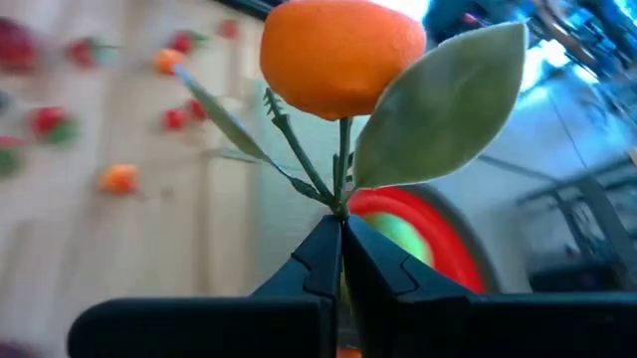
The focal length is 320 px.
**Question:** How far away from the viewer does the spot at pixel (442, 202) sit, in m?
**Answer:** Approx. 0.297 metres.

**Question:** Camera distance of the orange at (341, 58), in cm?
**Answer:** Approx. 9.6 centimetres.

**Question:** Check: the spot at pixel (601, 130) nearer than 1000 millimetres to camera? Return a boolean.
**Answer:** False

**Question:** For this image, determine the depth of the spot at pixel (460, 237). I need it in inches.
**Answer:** Approx. 11.7 inches.

